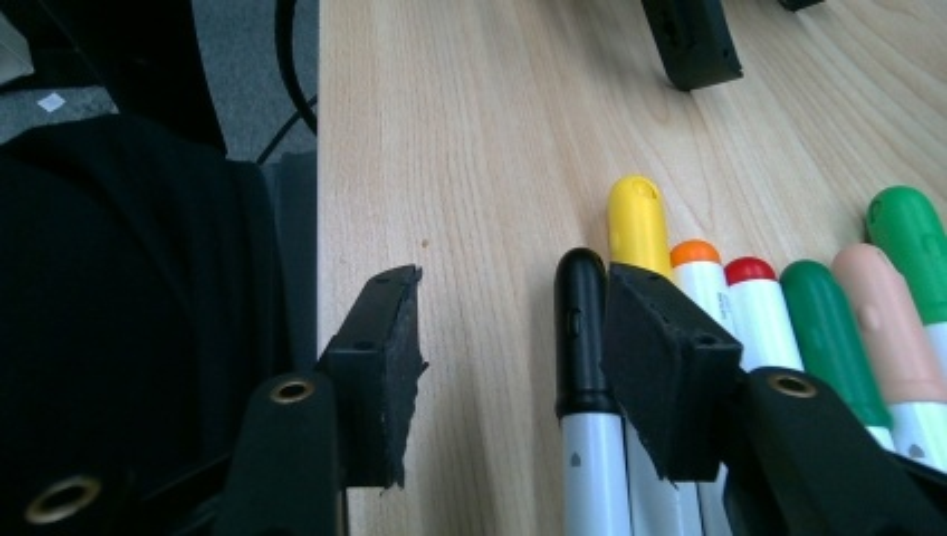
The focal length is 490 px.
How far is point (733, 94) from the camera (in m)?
0.19
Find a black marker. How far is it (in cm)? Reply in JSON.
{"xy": [581, 324], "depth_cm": 12.5}
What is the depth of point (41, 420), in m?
0.12
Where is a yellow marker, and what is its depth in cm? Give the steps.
Pixel: (637, 219)
Edge pixels: (609, 232), (667, 225)
Span in pixels = √((667 - 609)² + (232 - 225)²) = 58 px
Actual span ≈ 1.7 cm
Distance from the camera = focal length · actual span / span in pixels = 490 · 1.7 / 58 = 14.4 cm
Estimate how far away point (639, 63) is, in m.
0.19
